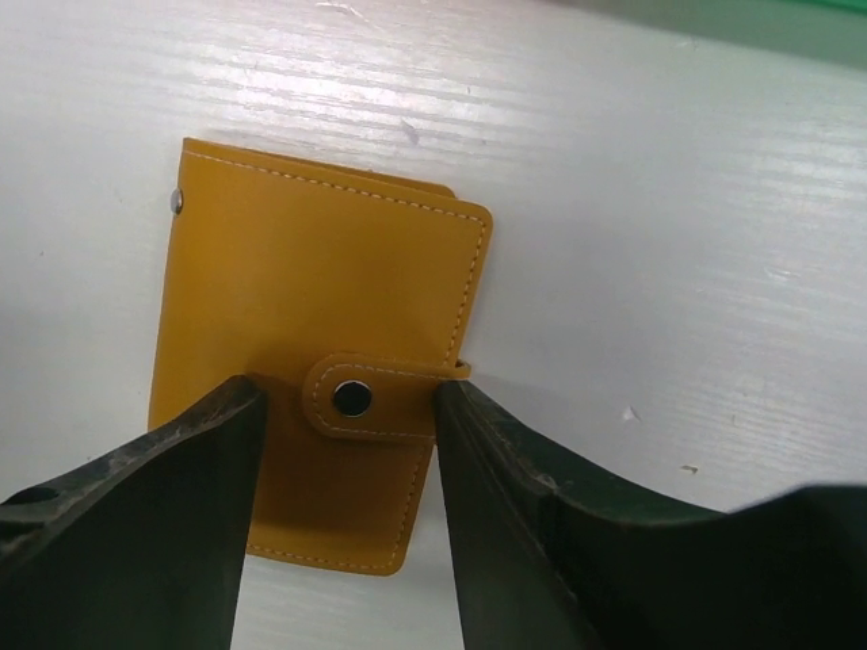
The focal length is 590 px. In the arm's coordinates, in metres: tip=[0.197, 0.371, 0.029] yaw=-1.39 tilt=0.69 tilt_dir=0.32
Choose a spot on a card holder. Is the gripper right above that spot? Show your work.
Card holder: pixel (317, 298)
Spot straight below the gripper: (348, 394)
Offset right in the image ≈ -0.008 m
Offset up in the image ≈ 0.025 m
Image right, in the arm's axes = (cos(yaw), sin(yaw)) = (cos(-1.39), sin(-1.39)) = (0.180, -0.984)
Image up, in the arm's axes = (-sin(yaw), cos(yaw)) = (0.984, 0.180)
Move = offset right * image right + offset up * image up = -0.008 * (0.180, -0.984) + 0.025 * (0.984, 0.180) = (0.023, 0.012) m
New position = tip + move = (0.197, 0.371) + (0.023, 0.012) = (0.220, 0.383) m
Length of the move = sqrt(0.023^2 + 0.012^2) = 0.026 m
Lined up (within 0.02 m)? 0.026 >= 0.02, so no
